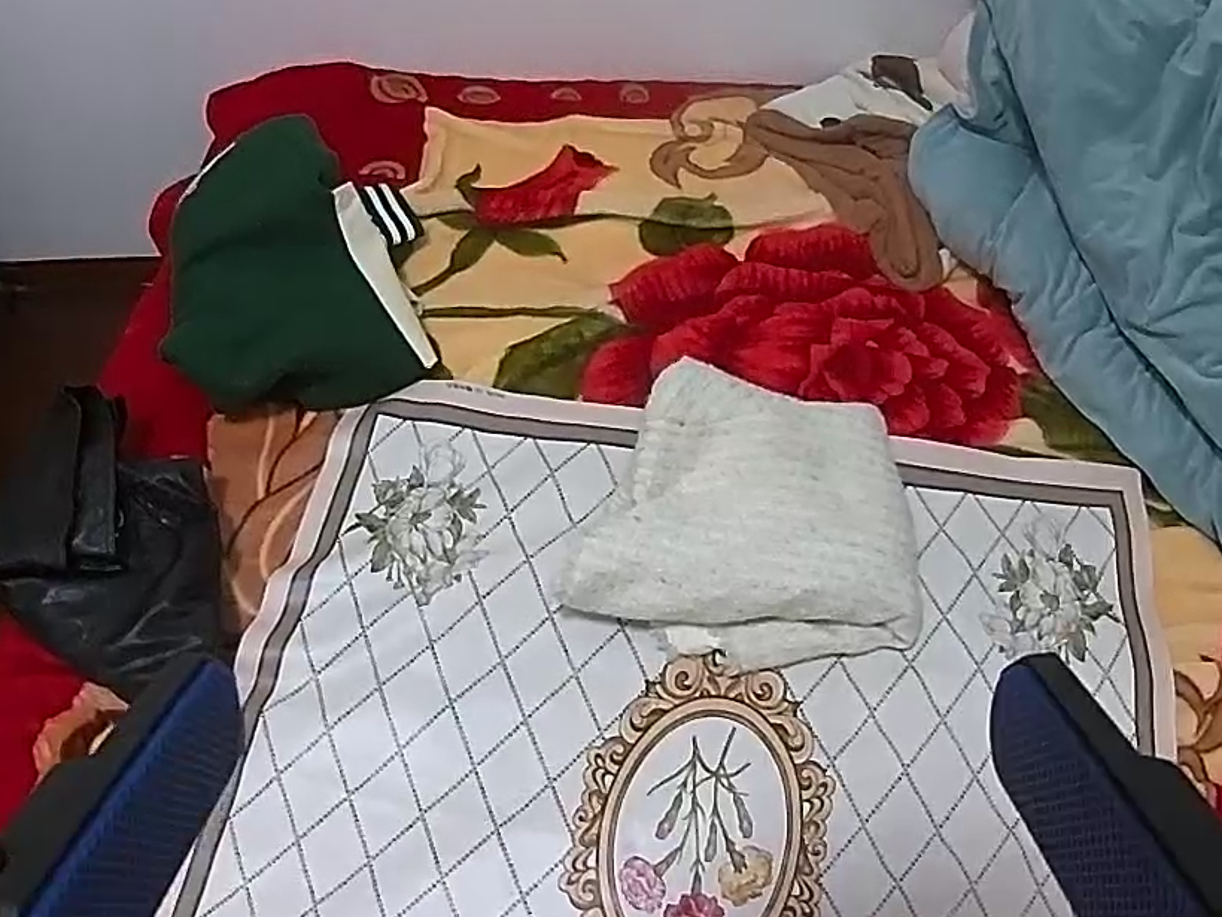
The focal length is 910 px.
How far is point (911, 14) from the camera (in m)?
1.14
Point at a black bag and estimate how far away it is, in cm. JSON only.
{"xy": [97, 528], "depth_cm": 70.8}
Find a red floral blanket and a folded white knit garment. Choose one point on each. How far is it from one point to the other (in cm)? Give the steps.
Red floral blanket: pixel (751, 306), depth ≈ 98.2 cm
Folded white knit garment: pixel (751, 528), depth ≈ 72.4 cm
Gap in the image plane ≈ 20.7 cm
Depth gap = 98.2 - 72.4 = 25.8 cm
Distance = sqrt(gap in the image plane^2 + depth gap^2) = sqrt(20.7^2 + 25.8^2) = 33.1 cm
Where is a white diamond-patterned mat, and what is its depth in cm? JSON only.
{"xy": [456, 871], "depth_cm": 60.9}
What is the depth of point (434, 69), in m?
1.27
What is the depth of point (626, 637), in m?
0.74
